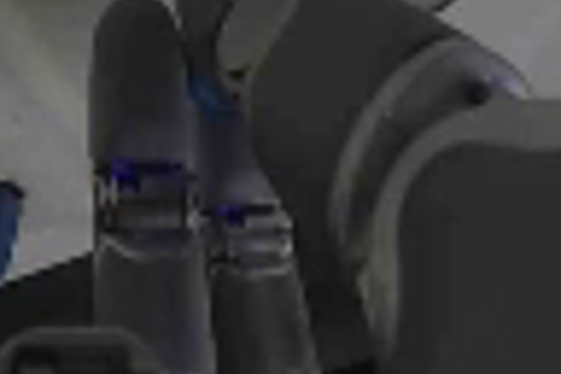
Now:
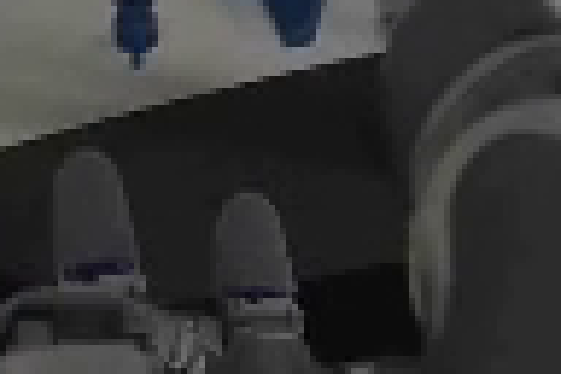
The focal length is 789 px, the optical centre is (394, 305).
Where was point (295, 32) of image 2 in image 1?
out of view
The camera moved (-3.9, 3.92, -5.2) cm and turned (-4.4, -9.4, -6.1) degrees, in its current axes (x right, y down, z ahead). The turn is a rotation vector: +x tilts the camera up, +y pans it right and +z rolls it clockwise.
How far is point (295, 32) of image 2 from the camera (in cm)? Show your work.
Match in image 1: out of view, so can't triangulate
Depth: about 24.7 cm
